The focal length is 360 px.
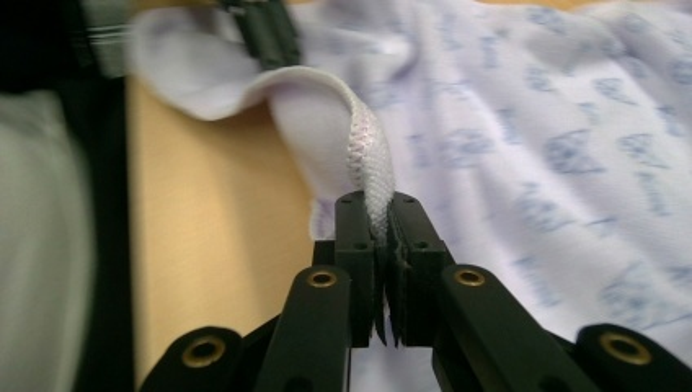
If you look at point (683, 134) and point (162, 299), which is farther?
point (683, 134)

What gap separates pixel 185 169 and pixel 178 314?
0.264 feet

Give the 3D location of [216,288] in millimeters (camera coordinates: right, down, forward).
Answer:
(-62, 44, 170)

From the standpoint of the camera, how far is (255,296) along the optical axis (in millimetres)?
169

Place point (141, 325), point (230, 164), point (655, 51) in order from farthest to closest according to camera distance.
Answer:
point (655, 51) > point (230, 164) > point (141, 325)

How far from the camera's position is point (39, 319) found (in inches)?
6.86

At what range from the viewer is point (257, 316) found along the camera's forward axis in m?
0.165

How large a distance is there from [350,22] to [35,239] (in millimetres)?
238

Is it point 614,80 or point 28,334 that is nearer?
point 28,334

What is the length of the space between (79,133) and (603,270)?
32.6 centimetres

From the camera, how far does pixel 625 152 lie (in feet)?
0.726

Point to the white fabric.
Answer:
(371, 154)

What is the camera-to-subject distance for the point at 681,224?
19.7cm

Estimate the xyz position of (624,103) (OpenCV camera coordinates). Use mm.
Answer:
(195, -64, 247)

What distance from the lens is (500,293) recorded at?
0.215 feet

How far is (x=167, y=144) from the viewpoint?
20.8 centimetres

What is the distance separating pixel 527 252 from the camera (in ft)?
0.611
